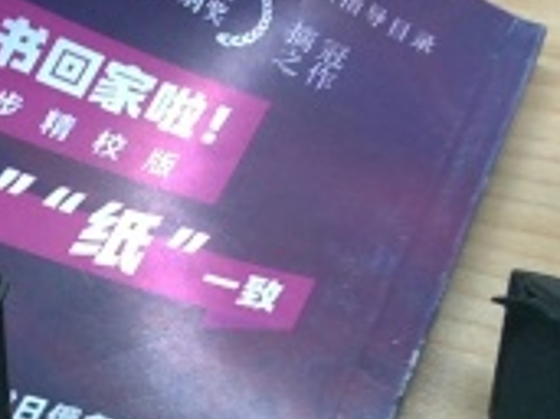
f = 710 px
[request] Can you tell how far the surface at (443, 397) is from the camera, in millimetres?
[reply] That's 112 mm.
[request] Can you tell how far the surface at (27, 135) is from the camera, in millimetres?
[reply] That's 129 mm.
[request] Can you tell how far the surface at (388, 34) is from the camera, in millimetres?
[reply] That's 149 mm.
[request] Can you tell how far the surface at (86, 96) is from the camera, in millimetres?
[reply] That's 133 mm.
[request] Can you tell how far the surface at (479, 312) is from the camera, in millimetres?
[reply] That's 121 mm.
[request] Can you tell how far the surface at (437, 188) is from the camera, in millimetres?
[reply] That's 130 mm.
